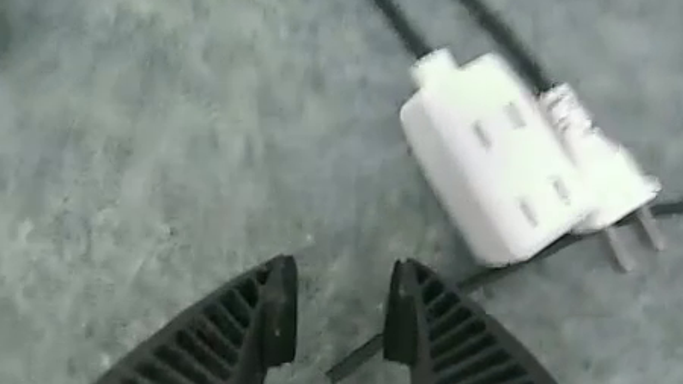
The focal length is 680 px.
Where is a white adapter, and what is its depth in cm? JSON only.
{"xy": [500, 172], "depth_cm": 17.6}
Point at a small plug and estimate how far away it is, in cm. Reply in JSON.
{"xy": [621, 190], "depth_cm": 19.0}
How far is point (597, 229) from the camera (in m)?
0.19
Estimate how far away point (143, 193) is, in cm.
16.6
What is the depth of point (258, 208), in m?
0.17
